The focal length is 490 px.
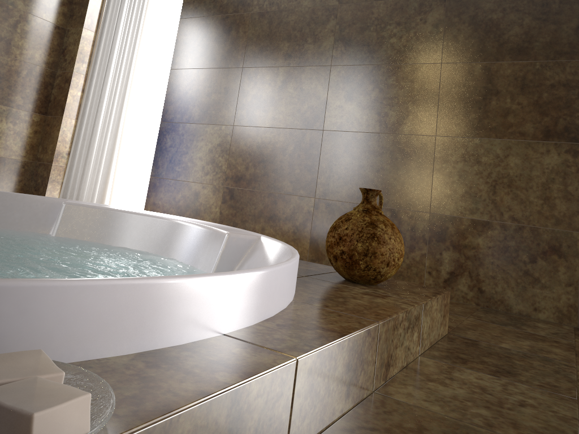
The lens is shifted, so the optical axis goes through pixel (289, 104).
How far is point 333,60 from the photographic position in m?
2.66

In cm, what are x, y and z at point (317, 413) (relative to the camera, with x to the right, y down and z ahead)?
(4, 45, 71)

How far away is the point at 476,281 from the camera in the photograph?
207cm

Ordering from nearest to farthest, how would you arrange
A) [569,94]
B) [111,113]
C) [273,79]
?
[569,94]
[273,79]
[111,113]

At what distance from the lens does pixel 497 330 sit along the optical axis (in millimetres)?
1607

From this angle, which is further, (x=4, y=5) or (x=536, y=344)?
(x=4, y=5)

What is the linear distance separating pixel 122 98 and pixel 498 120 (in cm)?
237

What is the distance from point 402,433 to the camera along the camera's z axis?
76 centimetres

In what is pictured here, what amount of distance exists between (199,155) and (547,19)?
1.98 m

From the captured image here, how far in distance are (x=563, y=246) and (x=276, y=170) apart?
4.55ft

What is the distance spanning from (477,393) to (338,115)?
167cm

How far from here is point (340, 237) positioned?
1375 millimetres

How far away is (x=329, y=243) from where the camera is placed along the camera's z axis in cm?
141

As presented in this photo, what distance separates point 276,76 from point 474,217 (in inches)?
51.0

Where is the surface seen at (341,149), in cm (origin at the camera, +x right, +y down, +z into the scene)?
(27, 23, 251)

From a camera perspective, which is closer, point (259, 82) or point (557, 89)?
point (557, 89)

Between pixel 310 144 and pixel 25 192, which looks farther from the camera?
pixel 25 192

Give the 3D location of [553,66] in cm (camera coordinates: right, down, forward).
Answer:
(114, -16, 212)

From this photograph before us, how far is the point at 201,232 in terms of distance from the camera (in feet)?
5.45

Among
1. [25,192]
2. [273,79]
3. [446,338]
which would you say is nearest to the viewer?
[446,338]

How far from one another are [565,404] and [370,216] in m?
0.60

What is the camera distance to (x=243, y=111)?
9.43ft

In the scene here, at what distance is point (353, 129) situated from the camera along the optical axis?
2.51m
